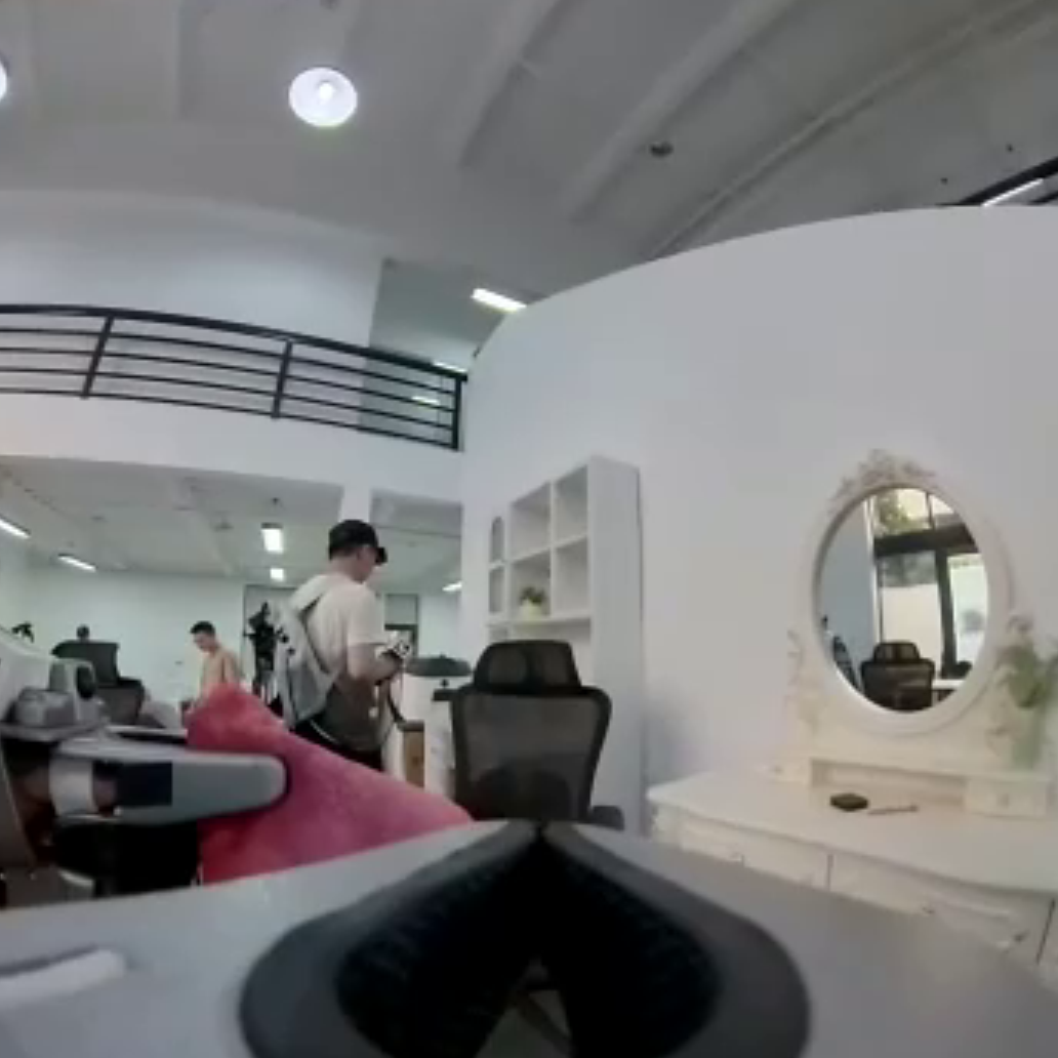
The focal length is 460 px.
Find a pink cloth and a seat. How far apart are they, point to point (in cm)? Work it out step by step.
Pink cloth: at (339, 807), depth ≈ 20.9 cm
Seat: at (530, 730), depth ≈ 146.1 cm
Offset in the image plane ≈ 33.7 cm
Depth offset = 146.1 − 20.9 = 125.2 cm
Distance = √(offset in the image plane² + depth offset²) = √(33.7² + 125.2²) = 129.7 cm
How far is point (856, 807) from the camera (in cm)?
87.4
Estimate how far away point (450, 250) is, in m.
3.77
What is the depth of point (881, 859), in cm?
66.5
